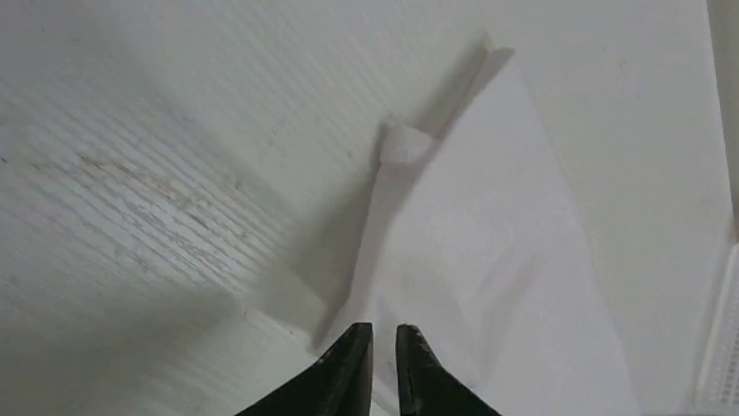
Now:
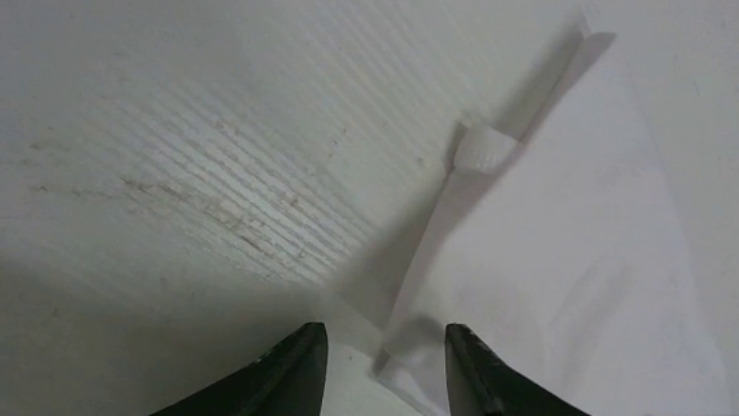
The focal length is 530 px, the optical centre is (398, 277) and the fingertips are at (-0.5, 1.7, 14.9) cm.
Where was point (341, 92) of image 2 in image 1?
[278, 87]
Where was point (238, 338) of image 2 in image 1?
[188, 310]
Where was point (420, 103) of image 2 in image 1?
[348, 102]
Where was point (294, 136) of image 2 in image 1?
[236, 124]
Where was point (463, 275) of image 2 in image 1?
[403, 260]
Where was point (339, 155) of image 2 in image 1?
[277, 144]
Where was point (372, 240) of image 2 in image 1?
[310, 224]
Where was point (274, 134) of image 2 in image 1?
[217, 122]
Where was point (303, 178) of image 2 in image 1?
[246, 163]
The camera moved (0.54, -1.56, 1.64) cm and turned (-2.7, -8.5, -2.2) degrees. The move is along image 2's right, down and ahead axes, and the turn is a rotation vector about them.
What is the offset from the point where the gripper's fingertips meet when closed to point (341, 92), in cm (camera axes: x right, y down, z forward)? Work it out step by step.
In image 1: (278, 87)
Lens distortion: small
Corrected for the turn = (278, 87) rotated by (2.7, 8.5, 2.2) degrees = (365, 60)
Parallax in y = 60 - 92 = -32 px
Pixels from centre = 60 - 277 = -217 px
Depth = (focal length * move down - pixels from centre * move ahead) / parallax = (530 * (-1.56) - (-217) * 1.64) / (-32) = (-826.8 - (-355.88)) / (-32) = -470.92 / (-32) = 14.7 cm
Right of the camera = (x - centre x) * depth / focal length = (341 - 398) * 14.7 / 530 = -1.6 cm
Down from the camera = (y - centre y) * depth / focal length = (92 - 277) * 14.7 / 530 = -5.1 cm
From the fingertips = (right, down, depth) - fingertips = (-1.6, -5.1, 14.7) - (-0.5, 1.7, 14.9) = (-1.1, -6.8, -0.2) cm
If I closed now, would that point be between the fingertips? no
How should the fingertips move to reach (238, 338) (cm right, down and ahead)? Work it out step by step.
In image 1: (188, 310)
Lens distortion: small
Corrected for the turn = (188, 310) rotated by (2.7, 8.5, 2.2) degrees = (274, 278)
Parallax in y = 278 - 338 = -60 px
Pixels from centre = 278 - 277 = 1 px
Depth = (focal length * move down - pixels from centre * move ahead) / parallax = (530 * (-1.56) - 1 * 1.64) / (-60) = (-826.8 - 1.64) / (-60) = -828.44 / (-60) = 13.8 cm
Right of the camera = (x - centre x) * depth / focal length = (238 - 398) * 13.8 / 530 = -4.2 cm
Down from the camera = (y - centre y) * depth / focal length = (338 - 277) * 13.8 / 530 = 1.6 cm
From the fingertips = (right, down, depth) - fingertips = (-4.2, 1.6, 13.8) - (-0.5, 1.7, 14.9) = (-3.7, -0.1, -1.1) cm
If I closed now, would that point be between the fingertips? maybe
